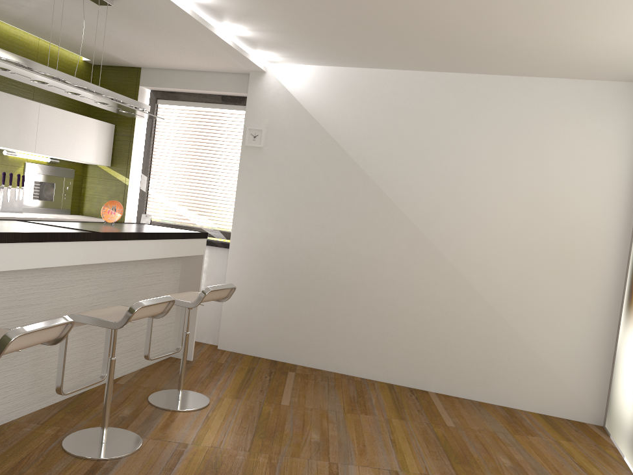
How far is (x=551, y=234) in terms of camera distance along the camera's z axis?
4.73 m

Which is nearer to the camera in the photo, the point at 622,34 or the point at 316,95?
the point at 622,34

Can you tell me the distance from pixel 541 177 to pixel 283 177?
2.25 m

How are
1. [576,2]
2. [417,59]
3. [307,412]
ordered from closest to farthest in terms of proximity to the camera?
[576,2] < [307,412] < [417,59]

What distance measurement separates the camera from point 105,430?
10.5 feet

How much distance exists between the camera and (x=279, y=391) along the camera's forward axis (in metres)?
4.50

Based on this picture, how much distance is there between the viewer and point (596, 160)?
464cm

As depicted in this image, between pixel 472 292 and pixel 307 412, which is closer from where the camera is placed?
pixel 307 412

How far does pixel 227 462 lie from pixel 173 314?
2.09 metres

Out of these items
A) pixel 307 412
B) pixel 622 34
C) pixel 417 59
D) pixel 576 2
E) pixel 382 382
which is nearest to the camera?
pixel 576 2

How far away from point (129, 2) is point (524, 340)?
3.96 metres

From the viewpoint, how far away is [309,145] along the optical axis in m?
5.29

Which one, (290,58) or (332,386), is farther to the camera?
(290,58)

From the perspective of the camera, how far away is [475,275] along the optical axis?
490cm

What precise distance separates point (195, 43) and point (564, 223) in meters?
3.35

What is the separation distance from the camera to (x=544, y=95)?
4738mm

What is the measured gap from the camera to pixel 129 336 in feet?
14.5

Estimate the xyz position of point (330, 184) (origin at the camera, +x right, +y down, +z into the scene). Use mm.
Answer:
(127, -484, 5238)

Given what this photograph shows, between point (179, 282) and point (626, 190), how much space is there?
12.4 ft

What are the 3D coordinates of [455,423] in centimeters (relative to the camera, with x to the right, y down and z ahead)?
(103, 138, 426)

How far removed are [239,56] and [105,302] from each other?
234 cm

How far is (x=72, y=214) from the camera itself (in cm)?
600

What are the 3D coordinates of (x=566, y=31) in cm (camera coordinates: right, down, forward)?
(158, -130, 365)
